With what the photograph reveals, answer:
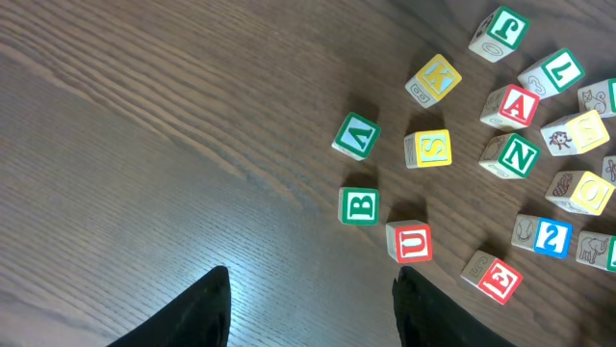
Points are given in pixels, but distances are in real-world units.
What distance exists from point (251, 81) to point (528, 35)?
10.58 inches

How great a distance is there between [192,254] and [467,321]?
0.879 ft

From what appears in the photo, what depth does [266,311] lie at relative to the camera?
0.287m

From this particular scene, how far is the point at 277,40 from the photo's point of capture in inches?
11.51

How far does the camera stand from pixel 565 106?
0.296 meters

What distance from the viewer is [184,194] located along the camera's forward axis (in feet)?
0.945

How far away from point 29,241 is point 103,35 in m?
0.202

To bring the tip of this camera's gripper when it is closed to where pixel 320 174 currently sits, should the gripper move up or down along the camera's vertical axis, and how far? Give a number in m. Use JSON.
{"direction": "up", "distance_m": 0.033}

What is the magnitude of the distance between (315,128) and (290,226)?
9.4 cm

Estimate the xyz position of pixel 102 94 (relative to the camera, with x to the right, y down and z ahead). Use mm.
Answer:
(-193, -74, 288)

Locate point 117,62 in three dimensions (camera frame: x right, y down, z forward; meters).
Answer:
(-0.179, -0.104, 0.289)

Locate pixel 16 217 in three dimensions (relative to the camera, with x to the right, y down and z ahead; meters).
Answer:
(-0.270, 0.040, 0.285)

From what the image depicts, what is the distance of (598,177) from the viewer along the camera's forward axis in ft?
0.871

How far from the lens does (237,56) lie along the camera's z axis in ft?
0.956

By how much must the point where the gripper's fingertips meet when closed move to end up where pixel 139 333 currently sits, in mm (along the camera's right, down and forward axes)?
(-31, -4, -37)

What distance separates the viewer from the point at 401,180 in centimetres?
29.2

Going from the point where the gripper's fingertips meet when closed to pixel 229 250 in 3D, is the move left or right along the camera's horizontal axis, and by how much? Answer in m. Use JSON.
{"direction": "left", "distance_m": 0.073}

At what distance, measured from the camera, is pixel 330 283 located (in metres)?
0.289

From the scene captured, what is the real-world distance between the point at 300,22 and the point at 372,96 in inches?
3.83

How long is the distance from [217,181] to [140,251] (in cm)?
9.5

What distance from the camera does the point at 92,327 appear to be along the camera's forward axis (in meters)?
0.284

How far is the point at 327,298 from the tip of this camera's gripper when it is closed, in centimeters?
21.0
